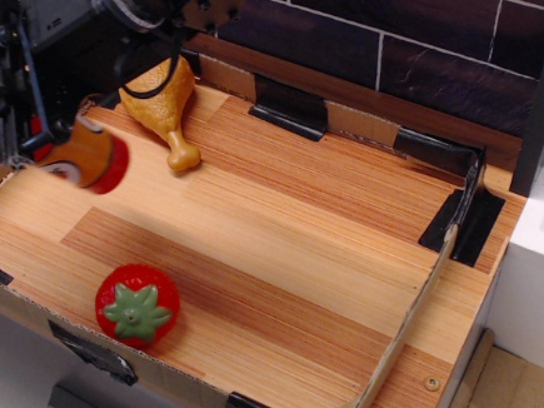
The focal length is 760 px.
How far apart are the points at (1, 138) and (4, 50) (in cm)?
4.2
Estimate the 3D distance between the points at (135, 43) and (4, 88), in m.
0.05
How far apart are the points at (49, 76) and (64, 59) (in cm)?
1.0
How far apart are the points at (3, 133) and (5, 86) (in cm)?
1.8
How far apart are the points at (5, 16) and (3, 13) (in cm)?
0.2
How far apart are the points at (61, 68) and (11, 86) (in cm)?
2.1
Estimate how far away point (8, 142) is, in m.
0.30
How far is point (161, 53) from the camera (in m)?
0.32
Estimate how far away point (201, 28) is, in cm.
31.4
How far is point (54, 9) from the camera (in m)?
0.30
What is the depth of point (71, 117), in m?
0.31
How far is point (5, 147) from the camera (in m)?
0.30
